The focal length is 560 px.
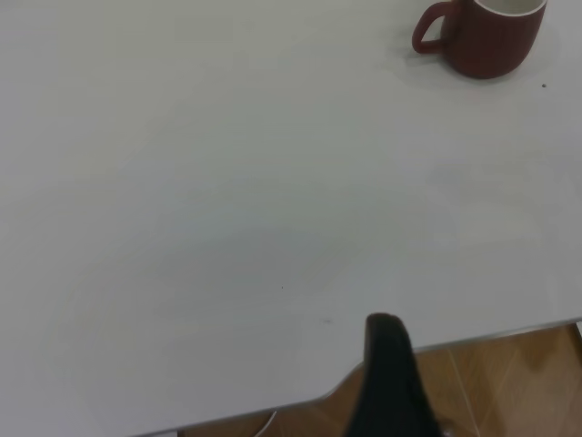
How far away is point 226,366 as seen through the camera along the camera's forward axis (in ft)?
1.530

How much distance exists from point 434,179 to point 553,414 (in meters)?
1.076

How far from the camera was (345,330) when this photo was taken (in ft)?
1.571

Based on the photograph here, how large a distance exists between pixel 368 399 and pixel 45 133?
55.4cm

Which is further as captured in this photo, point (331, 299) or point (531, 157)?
point (531, 157)

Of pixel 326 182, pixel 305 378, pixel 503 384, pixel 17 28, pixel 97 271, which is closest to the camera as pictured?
pixel 305 378

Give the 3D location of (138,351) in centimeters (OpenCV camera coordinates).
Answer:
(-13.3, 10.7, 47.1)

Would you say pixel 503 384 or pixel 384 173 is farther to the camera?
pixel 503 384

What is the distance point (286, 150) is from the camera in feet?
1.823

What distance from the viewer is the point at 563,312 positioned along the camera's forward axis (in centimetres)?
48.5

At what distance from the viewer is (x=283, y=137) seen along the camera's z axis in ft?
1.845

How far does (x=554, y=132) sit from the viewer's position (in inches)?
22.18

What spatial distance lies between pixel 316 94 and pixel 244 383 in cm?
30.2

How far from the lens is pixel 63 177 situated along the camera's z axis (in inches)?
21.36

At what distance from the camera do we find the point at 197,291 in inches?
19.43

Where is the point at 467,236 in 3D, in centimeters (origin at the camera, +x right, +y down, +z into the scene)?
(15.7, 1.0, 51.6)

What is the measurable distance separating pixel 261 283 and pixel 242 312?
0.031 m

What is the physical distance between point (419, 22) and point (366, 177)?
0.169m

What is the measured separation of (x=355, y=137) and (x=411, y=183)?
7.5 centimetres

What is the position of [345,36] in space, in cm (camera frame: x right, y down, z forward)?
(5.3, -20.7, 61.7)

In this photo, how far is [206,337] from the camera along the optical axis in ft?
1.564

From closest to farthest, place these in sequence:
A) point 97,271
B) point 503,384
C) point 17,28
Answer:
point 97,271 → point 17,28 → point 503,384

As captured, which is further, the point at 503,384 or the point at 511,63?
the point at 503,384
